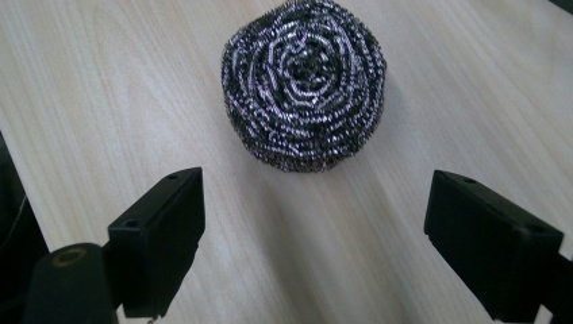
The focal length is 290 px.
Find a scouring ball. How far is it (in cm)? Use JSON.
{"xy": [304, 87], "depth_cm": 9.5}
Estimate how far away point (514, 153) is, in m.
0.123
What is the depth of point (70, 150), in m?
0.139
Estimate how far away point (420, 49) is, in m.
0.130
